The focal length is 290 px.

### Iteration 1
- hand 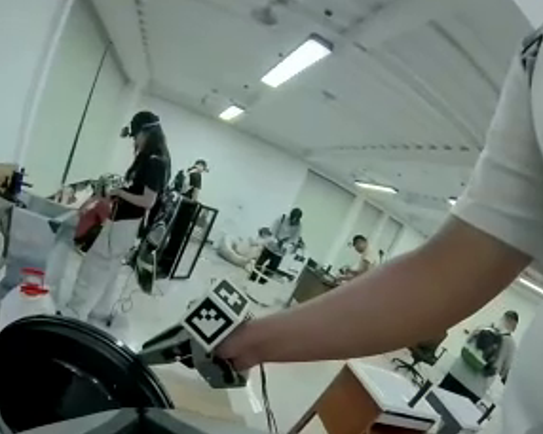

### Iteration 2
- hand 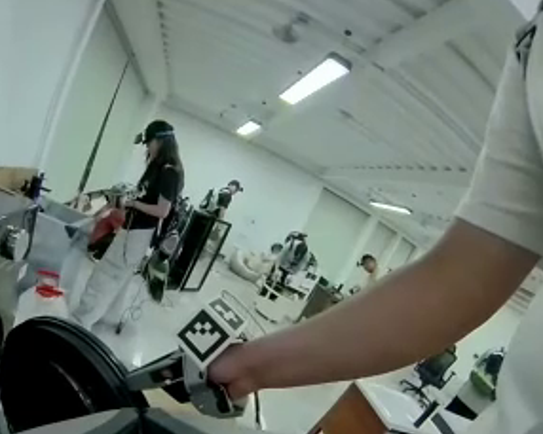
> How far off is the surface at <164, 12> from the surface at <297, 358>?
3.49 metres
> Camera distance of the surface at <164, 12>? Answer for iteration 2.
2.71 metres
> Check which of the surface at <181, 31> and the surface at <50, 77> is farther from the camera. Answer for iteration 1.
the surface at <181, 31>
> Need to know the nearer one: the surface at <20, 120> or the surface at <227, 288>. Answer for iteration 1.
the surface at <227, 288>
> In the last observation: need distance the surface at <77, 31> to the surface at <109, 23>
0.93 metres
